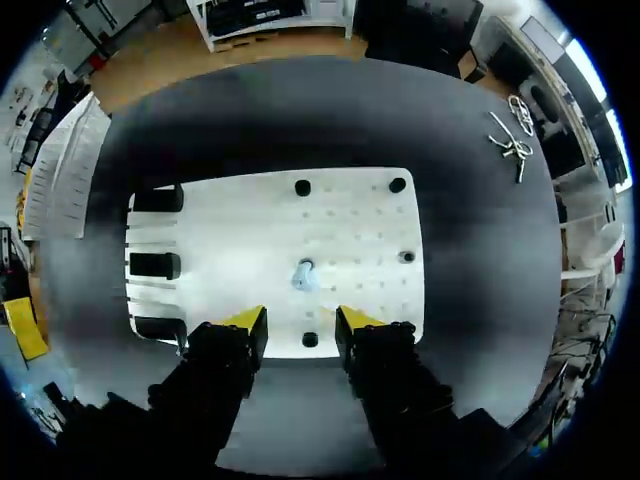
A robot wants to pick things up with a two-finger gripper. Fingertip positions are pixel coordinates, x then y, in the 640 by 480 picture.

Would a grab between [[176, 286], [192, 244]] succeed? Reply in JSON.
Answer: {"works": true}

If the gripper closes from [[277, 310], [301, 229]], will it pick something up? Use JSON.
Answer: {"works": false, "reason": "slips"}

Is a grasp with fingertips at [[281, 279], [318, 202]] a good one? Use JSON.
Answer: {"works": false, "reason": "slips"}

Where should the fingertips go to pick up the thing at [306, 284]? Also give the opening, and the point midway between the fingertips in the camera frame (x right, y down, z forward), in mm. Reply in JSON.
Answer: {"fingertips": [[284, 311], [323, 234]], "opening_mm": 67, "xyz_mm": [-3, 31, 160]}

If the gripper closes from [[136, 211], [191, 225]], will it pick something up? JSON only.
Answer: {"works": false, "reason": "slips"}

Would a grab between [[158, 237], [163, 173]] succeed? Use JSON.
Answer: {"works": true}

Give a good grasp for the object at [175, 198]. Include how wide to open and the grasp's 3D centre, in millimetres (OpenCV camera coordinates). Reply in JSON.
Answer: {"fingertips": [[161, 225], [167, 182]], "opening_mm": 43, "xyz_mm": [-138, -29, 168]}

